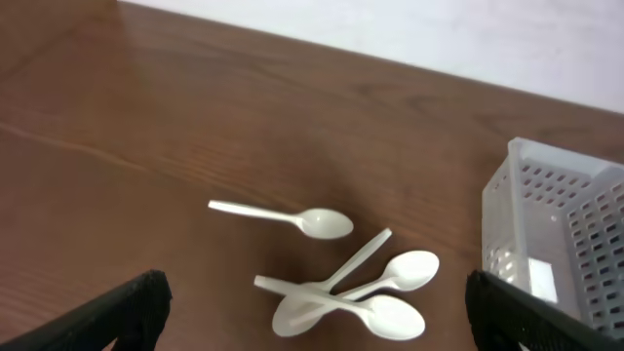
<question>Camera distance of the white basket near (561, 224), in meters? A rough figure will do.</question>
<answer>I'd say 0.39 meters.</answer>
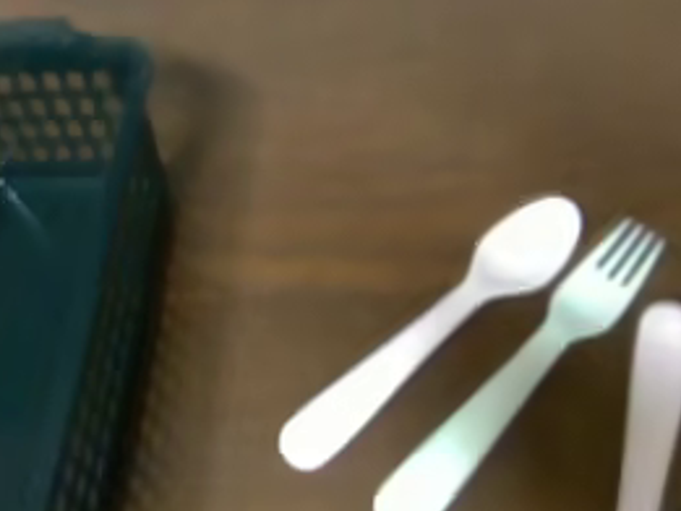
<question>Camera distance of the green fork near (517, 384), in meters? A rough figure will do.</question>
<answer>I'd say 0.34 meters.</answer>
